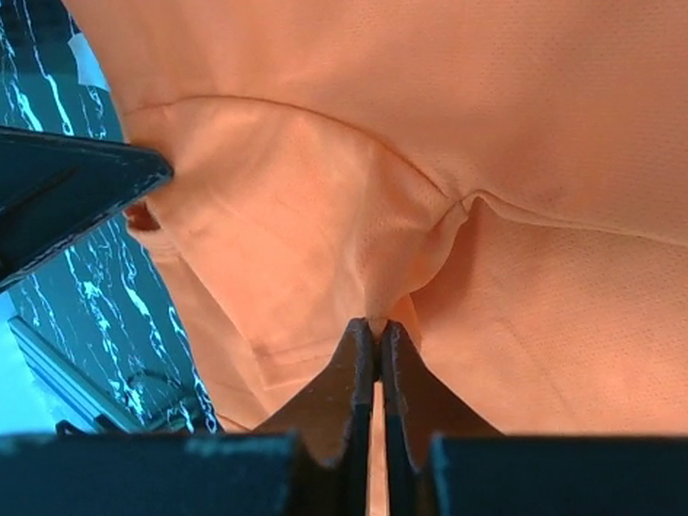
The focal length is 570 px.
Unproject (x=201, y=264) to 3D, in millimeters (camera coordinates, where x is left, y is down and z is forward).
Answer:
(62, 3, 256)

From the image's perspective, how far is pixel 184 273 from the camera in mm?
292

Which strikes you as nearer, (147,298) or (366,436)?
(366,436)

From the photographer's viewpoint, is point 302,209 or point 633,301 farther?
point 302,209

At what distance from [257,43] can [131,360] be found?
35.7 centimetres

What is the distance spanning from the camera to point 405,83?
0.522 ft

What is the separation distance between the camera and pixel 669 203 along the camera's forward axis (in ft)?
0.412

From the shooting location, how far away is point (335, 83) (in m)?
0.176

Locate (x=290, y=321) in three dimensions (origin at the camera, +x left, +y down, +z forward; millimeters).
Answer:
(21, 26, 234)

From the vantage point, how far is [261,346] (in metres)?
0.249

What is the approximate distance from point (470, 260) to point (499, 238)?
0.043 feet

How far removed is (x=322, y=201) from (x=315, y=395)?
0.364 feet

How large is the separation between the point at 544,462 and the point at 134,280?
393 mm

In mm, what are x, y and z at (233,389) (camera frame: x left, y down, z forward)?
(58, 70, 306)

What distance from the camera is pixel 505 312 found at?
0.175 meters

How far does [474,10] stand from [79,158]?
167 mm

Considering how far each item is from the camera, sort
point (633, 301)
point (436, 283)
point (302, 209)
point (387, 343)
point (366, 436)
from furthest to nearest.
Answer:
point (302, 209)
point (436, 283)
point (633, 301)
point (387, 343)
point (366, 436)

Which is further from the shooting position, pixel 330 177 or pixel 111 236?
pixel 111 236

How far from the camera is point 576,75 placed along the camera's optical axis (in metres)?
0.128

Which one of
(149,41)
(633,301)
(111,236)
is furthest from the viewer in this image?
(111,236)

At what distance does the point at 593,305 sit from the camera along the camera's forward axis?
154mm

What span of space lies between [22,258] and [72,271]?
267mm

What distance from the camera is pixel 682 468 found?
3.1cm
